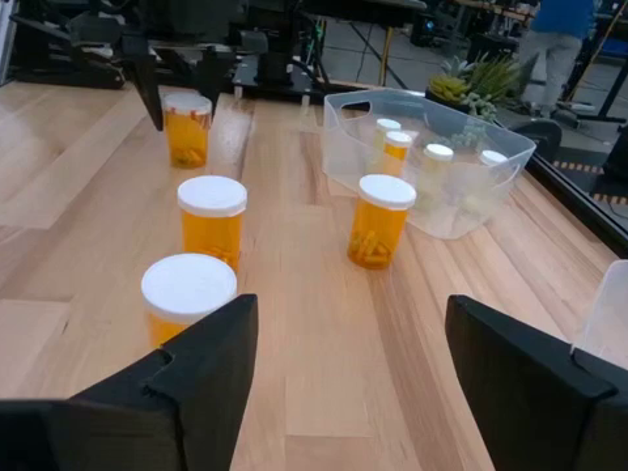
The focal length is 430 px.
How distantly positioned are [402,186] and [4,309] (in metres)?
0.299

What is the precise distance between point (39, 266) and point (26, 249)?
2.5 centimetres

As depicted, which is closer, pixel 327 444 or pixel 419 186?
pixel 327 444

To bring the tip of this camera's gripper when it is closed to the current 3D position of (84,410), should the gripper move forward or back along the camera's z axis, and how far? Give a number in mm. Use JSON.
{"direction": "back", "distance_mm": 69}

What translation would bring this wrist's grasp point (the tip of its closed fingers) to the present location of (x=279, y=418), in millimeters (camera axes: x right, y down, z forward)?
(-31, 83, 127)

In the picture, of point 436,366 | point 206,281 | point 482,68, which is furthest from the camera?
point 482,68

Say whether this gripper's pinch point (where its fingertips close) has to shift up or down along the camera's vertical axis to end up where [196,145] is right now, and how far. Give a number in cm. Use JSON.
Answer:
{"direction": "up", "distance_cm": 11.6}

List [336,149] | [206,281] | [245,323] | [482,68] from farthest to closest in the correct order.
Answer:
[482,68] > [336,149] > [206,281] > [245,323]

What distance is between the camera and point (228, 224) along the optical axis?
289 mm

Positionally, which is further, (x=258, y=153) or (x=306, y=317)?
(x=258, y=153)

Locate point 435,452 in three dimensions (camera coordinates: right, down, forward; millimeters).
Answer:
(67, 119, 230)

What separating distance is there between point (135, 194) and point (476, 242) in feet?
1.091

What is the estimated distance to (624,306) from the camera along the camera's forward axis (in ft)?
0.896

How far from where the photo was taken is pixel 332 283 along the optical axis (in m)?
0.336

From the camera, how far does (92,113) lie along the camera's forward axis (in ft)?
1.826

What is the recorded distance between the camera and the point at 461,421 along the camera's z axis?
0.811 ft

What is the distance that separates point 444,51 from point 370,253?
4125 mm

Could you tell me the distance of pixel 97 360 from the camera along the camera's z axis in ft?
0.881

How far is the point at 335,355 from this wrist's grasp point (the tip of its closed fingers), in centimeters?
17.8

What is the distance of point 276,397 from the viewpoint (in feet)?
0.809

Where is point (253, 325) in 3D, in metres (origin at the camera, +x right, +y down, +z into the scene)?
(-0.014, 0.021, 0.098)

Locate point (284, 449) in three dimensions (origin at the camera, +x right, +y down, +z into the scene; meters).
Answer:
(-0.016, 0.113, 0.223)

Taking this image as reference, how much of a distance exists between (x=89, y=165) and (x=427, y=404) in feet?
1.289

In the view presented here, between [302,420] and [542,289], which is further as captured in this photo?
[542,289]

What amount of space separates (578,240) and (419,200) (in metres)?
0.183

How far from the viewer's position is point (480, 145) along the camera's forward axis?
0.506 metres

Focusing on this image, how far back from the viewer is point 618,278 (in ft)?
0.848
